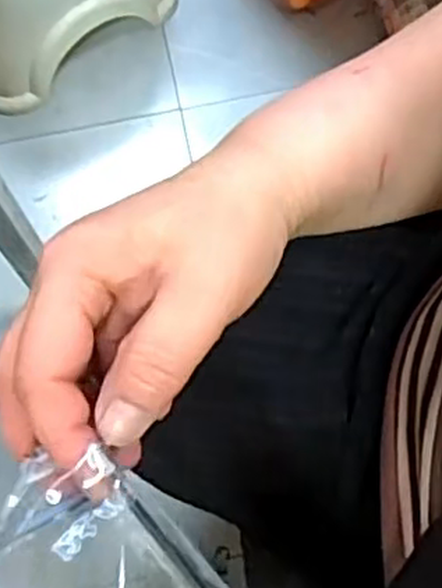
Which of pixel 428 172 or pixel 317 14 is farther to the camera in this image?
pixel 317 14

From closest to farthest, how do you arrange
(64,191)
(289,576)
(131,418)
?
(131,418) → (289,576) → (64,191)

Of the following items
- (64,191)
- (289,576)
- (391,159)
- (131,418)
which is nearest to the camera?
(131,418)

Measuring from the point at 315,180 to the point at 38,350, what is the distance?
113 millimetres

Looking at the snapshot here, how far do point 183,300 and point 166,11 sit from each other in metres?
1.043

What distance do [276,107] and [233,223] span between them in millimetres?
62

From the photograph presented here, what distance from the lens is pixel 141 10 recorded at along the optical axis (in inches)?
45.17

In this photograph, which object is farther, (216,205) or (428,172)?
(428,172)

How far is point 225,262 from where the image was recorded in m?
0.244

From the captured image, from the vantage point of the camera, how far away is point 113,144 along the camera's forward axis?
3.780ft

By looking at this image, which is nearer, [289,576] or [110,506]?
[110,506]

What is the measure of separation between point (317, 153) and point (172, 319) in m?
0.086

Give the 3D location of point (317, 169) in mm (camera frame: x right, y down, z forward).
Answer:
(34, -44, 281)

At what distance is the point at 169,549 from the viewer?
24.6 cm

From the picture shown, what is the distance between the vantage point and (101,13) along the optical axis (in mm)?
1110

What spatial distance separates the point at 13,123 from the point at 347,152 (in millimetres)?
944

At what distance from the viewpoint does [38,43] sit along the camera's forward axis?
42.52 inches

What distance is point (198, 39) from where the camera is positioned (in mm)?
1179

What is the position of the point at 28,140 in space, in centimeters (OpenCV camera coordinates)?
(-27.4, -22.0, 112.8)

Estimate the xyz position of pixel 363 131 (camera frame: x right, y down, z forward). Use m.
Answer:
(0.051, -0.059, 0.284)

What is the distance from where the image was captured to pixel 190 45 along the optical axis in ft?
3.876

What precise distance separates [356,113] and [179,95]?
37.28 inches

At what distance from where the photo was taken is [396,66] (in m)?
0.296
